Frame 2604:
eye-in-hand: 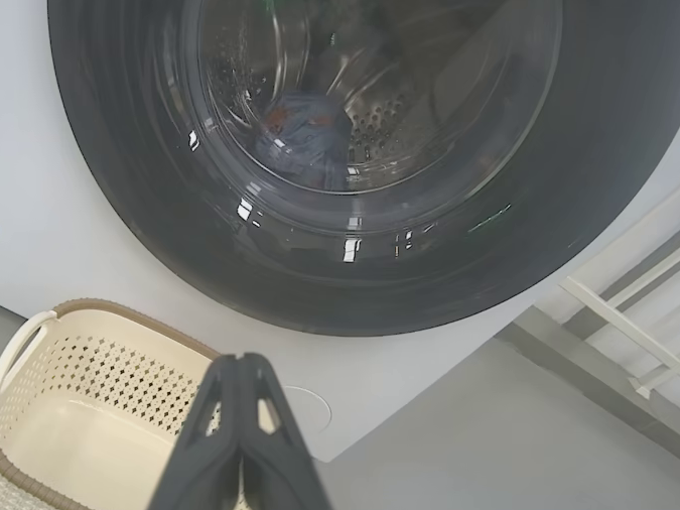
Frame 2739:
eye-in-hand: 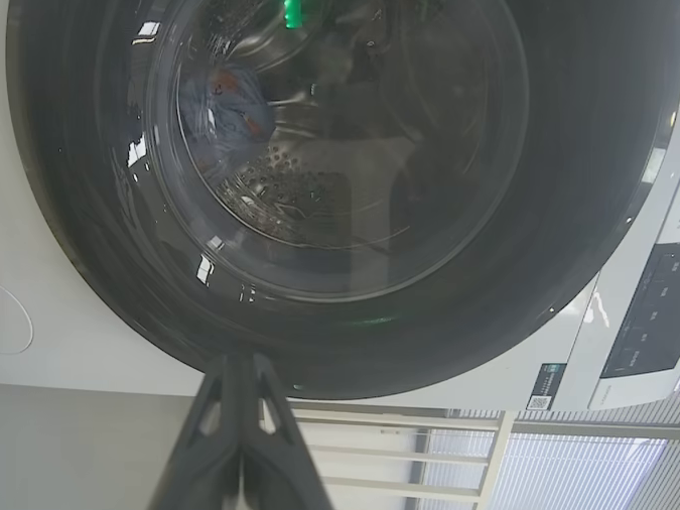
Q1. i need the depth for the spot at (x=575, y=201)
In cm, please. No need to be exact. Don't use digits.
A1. Thirty-nine centimetres.

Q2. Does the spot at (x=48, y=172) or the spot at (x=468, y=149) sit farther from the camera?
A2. The spot at (x=468, y=149).

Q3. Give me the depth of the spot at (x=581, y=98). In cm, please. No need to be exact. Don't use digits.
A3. Thirty-six centimetres.

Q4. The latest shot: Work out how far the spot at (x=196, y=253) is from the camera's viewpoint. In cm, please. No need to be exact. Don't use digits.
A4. Forty-three centimetres.

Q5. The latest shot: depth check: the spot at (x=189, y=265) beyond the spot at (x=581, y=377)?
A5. Nope.

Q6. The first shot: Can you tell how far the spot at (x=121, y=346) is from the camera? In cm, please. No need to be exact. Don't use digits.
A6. Fifty-one centimetres.

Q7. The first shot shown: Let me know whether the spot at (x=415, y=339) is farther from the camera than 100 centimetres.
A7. Nope.

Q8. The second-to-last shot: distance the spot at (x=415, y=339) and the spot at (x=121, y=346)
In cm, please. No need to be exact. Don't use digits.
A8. Thirty-three centimetres.

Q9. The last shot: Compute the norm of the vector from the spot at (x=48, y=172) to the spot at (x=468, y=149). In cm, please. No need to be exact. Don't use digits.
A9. Thirty-four centimetres.

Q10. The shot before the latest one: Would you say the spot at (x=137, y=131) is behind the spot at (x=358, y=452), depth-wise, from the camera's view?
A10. Nope.

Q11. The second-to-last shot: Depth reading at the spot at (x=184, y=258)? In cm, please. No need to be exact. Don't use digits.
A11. Forty-five centimetres.

